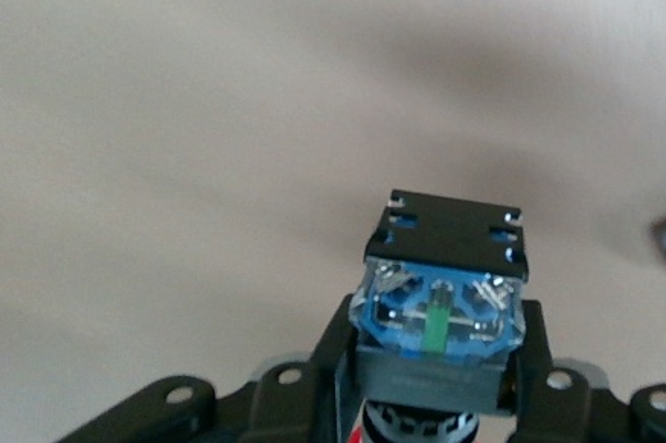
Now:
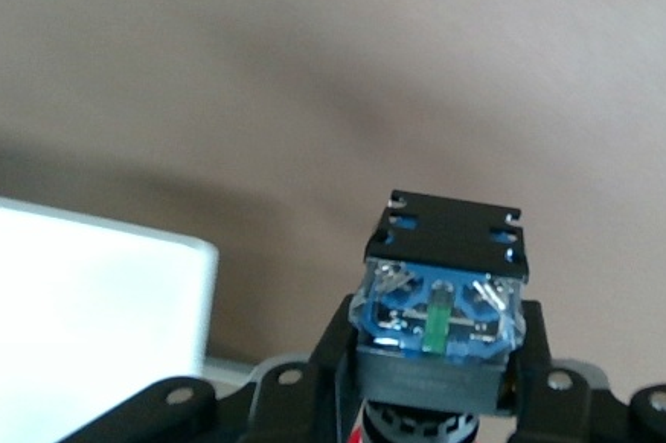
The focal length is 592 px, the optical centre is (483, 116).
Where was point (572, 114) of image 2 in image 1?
[69, 43]
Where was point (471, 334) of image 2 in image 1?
moved
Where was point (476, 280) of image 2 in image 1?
moved
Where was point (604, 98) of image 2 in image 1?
[104, 12]
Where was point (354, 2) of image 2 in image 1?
out of view
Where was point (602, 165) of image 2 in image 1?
[129, 106]
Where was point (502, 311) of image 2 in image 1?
moved
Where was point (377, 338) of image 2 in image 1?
moved
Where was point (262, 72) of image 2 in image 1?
out of view
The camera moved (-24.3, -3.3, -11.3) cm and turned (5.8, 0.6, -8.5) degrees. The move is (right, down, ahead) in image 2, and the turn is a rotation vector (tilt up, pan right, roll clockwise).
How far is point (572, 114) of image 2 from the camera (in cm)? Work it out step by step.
Match in image 1: (69, 43)
Lens distortion: small
With the camera's turn undone = (69, 43) rotated by (-5.8, -0.6, 8.5) degrees = (76, 42)
Disparity in x = 76 − 572 = -496 px
Pixels from centre = 76 − 483 = -407 px
Depth = (focal length × move right − pixels from centre × move ahead) ÷ disparity = (592 × (-24.3) − (-407) × (-11.3)) ÷ (-496) = (-14385.6 − 4599.1) ÷ (-496) = -18984.7 ÷ (-496) = 38.3 cm
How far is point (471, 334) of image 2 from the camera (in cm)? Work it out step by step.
Match in image 1: it moved, so can't triangulate
Estimated depth ≈ 12.5 cm
